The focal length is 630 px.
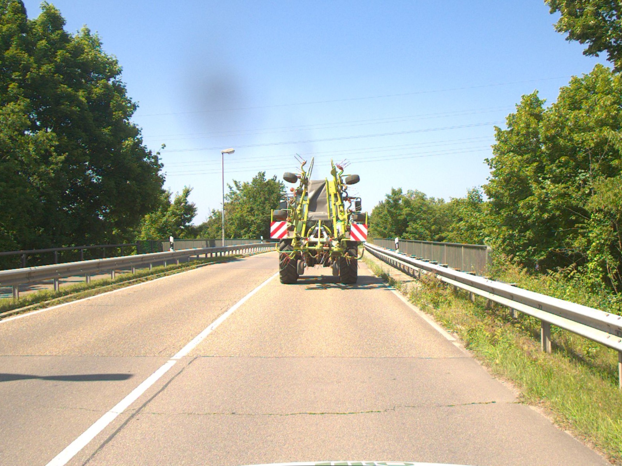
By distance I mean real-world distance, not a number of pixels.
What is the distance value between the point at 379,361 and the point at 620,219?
10.8 meters

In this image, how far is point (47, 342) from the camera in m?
8.39

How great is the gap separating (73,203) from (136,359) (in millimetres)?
23288

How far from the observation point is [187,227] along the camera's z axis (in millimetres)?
52988

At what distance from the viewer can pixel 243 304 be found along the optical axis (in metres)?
12.7

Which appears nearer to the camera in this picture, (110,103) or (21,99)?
(21,99)

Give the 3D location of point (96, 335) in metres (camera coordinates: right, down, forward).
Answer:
(-2.99, 1.37, 8.90)

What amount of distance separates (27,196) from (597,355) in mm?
20844

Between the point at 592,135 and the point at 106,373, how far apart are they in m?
14.6

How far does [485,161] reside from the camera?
18704 mm

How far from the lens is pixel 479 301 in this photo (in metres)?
11.5

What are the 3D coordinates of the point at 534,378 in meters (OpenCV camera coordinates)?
(2.13, 1.33, 5.93)

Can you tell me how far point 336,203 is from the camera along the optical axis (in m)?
16.7

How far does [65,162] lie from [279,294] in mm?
15458

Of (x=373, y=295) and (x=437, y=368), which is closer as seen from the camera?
(x=437, y=368)

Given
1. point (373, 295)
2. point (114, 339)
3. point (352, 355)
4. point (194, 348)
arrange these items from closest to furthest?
point (352, 355) → point (194, 348) → point (114, 339) → point (373, 295)

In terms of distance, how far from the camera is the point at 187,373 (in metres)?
6.59

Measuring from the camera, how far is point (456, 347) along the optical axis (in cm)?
805

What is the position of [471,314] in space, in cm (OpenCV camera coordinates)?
(263, 127, 1021)

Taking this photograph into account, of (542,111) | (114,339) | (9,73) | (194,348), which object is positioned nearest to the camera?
(194,348)

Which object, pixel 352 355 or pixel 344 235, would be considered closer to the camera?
pixel 352 355

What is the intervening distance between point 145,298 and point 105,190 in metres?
16.3

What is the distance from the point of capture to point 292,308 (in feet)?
39.7
